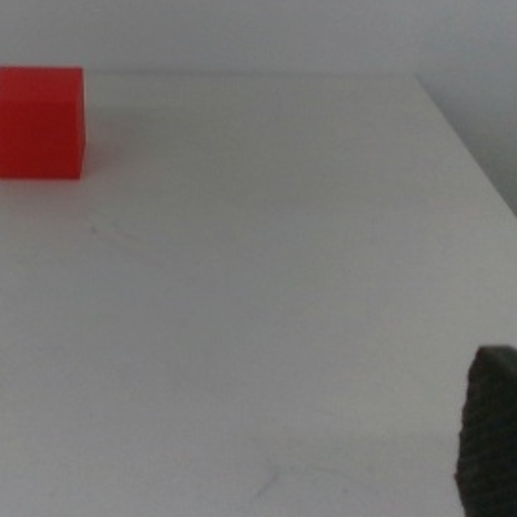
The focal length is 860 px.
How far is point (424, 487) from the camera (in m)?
0.32
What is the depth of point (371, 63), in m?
0.66
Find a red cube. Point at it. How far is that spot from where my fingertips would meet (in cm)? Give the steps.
Where the fingertips would meet: at (210, 401), depth ≈ 11.9 cm
Red cube: at (33, 103), depth ≈ 47.4 cm
Forward = object depth − fingertip depth = 47.4 − 11.9 = 35.5 cm
Right of the fingertips ≈ -7.8 cm
Down from the fingertips ≈ -6.9 cm
Distance = √(forward² + right² + down²) = √(35.5² + (-7.8)² + (-6.9)²) = 37.0 cm
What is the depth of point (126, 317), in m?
0.39
